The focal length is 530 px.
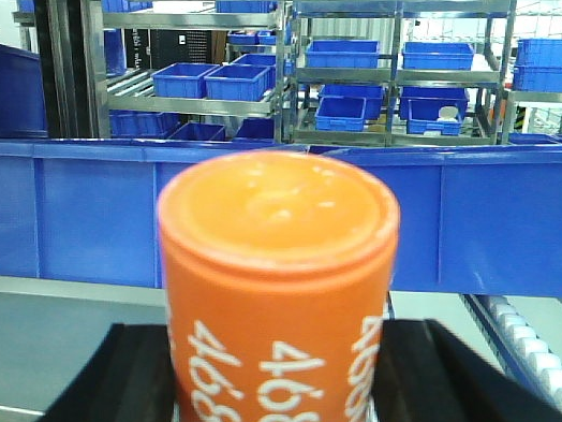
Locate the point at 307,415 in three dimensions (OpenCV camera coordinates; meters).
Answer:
(0.005, 0.036, 0.093)

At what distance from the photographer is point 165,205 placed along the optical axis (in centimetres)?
9.2

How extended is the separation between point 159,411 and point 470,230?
0.59 m

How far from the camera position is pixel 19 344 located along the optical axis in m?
0.45

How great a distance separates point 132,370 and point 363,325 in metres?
0.04

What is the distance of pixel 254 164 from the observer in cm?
10.6

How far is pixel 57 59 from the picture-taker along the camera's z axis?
1.01m

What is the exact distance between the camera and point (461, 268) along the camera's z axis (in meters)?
0.65

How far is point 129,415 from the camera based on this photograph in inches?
3.27

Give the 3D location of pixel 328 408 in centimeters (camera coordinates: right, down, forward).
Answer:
(0.8, 3.5, 9.4)

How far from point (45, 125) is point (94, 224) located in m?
0.63

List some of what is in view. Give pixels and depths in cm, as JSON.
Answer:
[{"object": "orange capacitor", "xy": [278, 326], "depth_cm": 8.2}, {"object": "shallow silver tray", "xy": [20, 326], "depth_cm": 48.1}, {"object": "long blue bin", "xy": [523, 219], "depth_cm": 61.9}]

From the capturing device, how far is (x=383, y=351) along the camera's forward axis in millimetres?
103

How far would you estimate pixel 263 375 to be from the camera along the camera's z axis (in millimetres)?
87

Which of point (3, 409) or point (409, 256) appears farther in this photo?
point (409, 256)

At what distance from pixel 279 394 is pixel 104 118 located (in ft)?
3.67

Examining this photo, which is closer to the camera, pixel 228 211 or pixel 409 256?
pixel 228 211

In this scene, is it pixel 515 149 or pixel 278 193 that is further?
pixel 515 149
